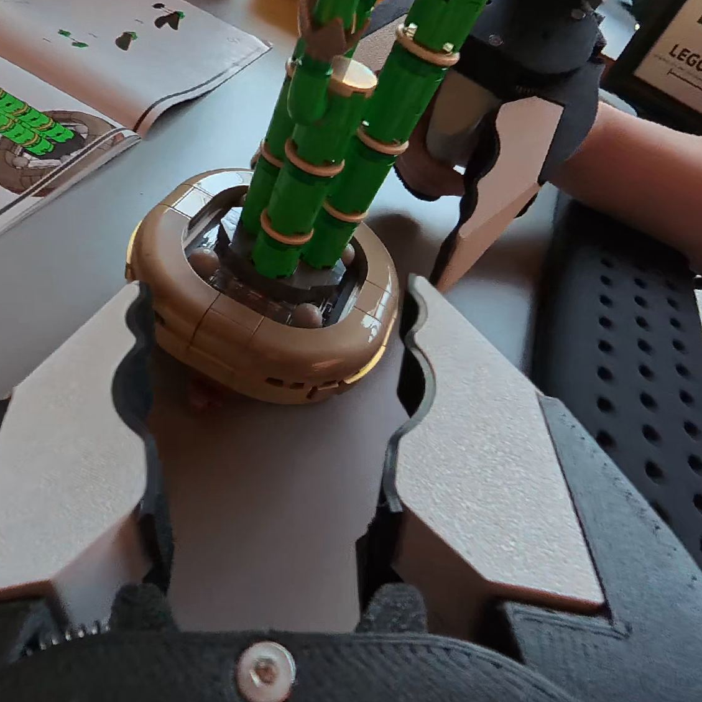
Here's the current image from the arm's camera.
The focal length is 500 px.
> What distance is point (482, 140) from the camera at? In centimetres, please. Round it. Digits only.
23
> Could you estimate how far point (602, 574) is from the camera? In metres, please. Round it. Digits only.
0.07
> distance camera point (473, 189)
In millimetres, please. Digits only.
208
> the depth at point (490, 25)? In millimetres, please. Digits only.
226
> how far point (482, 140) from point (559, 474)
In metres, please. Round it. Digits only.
0.19
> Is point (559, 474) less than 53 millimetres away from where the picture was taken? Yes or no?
no
